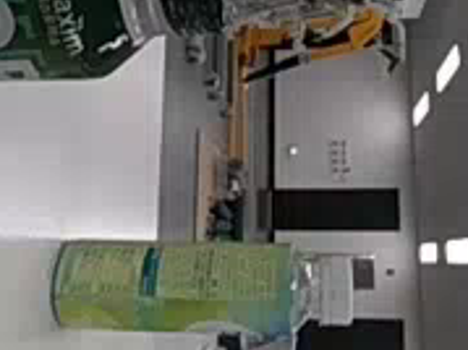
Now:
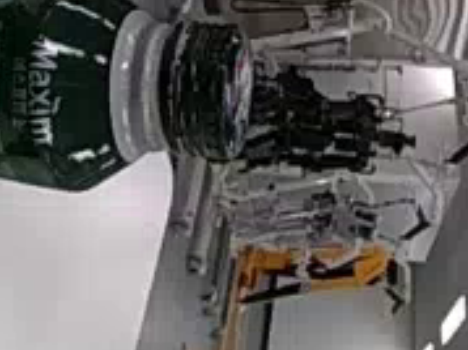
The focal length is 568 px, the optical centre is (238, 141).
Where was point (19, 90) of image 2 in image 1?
[48, 16]
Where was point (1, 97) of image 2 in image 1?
[36, 24]
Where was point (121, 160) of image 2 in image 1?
[134, 46]
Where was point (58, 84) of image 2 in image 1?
[78, 5]
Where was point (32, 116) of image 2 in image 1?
[64, 35]
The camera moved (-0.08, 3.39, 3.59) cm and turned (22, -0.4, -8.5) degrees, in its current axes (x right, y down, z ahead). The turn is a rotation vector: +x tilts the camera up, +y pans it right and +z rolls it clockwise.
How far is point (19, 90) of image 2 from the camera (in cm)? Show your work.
In image 1: (48, 16)
Lens distortion: small
Without the rotation = (48, 16) rotated by (-22, 0.4, 8.5) degrees = (60, 210)
Disparity in y = 210 - 90 = 120 px
Pixels from centre = 210 - 141 = 69 px
Depth = (focal length * move down - pixels from centre * move ahead) / disparity = (568 * 3.39 - 69 * 3.59) / 120 = (1925.52 - 247.71) / 120 = 1677.81 / 120 = 14.0 cm
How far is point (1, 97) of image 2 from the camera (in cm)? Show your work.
In image 1: (36, 24)
Lens distortion: small
Without the rotation = (36, 24) rotated by (-22, 0.4, 8.5) degrees = (46, 216)
Disparity in y = 216 - 97 = 119 px
Pixels from centre = 216 - 141 = 75 px
Depth = (focal length * move down - pixels from centre * move ahead) / disparity = (568 * 3.39 - 75 * 3.59) / 119 = (1925.52 - 269.25) / 119 = 1656.27 / 119 = 13.9 cm
